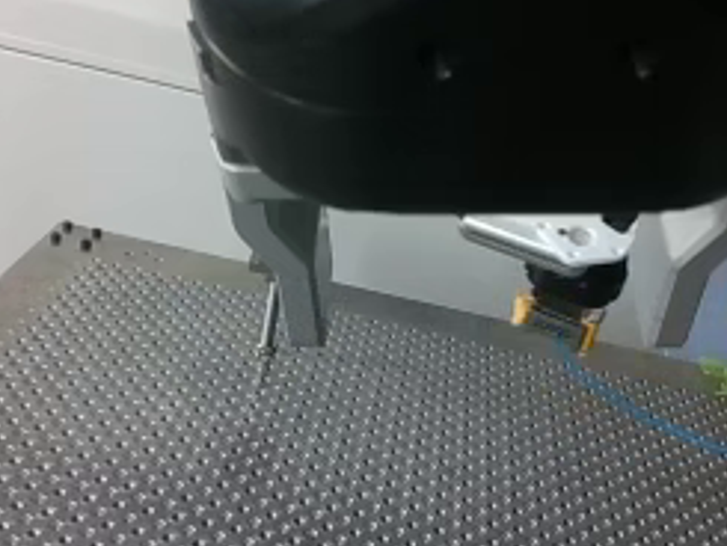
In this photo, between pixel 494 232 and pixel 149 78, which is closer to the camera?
pixel 494 232

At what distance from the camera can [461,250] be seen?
1419 mm

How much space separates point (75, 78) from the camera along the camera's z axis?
1.380 metres

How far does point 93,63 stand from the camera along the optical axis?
54.03 inches

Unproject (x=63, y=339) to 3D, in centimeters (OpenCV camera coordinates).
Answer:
(-25.2, 5.6, 77.8)

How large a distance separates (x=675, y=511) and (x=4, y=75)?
45.13 inches

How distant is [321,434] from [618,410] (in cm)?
29.7

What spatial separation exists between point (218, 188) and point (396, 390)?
2.357 ft

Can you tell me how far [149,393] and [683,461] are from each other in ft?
1.522

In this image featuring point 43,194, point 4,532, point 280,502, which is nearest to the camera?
point 4,532

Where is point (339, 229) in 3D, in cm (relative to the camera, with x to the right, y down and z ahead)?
(-3.7, -6.8, 143.1)

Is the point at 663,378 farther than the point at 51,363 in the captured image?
Yes

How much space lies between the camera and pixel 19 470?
0.632 meters

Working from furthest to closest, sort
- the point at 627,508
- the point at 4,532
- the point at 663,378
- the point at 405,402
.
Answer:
the point at 663,378
the point at 405,402
the point at 627,508
the point at 4,532

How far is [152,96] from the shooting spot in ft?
4.520

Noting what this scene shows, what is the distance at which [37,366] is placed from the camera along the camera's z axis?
74.0 centimetres

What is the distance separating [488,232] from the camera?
23.04 inches

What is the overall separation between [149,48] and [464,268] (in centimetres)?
60.6

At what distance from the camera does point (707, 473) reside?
0.778 metres

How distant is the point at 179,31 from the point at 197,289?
2.702 feet

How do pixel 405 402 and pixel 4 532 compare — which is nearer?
pixel 4 532

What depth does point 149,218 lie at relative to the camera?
57.80 inches

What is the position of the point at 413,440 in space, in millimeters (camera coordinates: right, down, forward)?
(42, 139, 743)
